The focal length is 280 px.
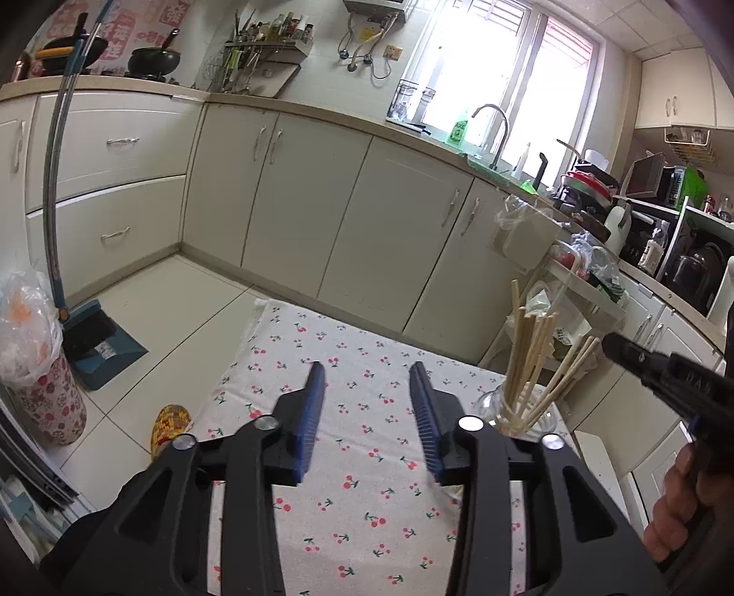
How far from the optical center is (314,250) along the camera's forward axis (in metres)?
1.067

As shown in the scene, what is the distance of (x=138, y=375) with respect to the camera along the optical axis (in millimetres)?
593

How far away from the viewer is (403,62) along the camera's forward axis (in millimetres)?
1111

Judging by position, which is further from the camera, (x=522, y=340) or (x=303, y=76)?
(x=303, y=76)

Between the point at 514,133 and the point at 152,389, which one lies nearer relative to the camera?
the point at 152,389

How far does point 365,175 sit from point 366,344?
28.00 inches

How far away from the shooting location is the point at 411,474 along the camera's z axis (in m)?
0.237

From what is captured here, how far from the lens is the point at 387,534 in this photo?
0.567ft

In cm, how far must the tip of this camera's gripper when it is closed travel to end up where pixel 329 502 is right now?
14.6

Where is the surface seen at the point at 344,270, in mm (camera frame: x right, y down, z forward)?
(-79, -107, 1080)

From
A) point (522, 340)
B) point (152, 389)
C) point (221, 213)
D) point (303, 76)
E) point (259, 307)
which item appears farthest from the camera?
point (303, 76)

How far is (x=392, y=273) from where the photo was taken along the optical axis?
1048 mm

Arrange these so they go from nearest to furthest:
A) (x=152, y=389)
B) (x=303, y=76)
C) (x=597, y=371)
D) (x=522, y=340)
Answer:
(x=522, y=340) < (x=152, y=389) < (x=597, y=371) < (x=303, y=76)

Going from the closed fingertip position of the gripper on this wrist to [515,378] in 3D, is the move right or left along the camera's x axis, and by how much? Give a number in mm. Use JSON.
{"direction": "right", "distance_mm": 123}

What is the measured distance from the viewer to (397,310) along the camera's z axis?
111.4 centimetres

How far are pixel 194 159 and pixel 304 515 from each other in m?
1.318

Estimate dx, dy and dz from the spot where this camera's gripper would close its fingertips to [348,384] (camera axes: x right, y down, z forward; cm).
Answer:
(-1.9, 6.6, 18.8)

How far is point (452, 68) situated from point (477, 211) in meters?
1.072

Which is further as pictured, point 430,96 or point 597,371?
point 430,96

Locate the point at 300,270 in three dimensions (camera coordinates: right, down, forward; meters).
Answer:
(-0.259, -0.114, 1.114)

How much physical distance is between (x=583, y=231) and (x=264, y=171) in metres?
1.200

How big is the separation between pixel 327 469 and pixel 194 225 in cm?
126.4

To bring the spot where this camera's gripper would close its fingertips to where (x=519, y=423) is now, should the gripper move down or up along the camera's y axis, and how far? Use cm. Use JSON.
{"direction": "down", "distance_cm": 6.7}

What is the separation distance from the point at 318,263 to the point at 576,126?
1727 mm

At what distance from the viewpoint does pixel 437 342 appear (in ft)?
3.721

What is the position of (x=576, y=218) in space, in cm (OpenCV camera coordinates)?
(83.7, -31.8, 86.0)

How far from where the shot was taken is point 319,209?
993 millimetres
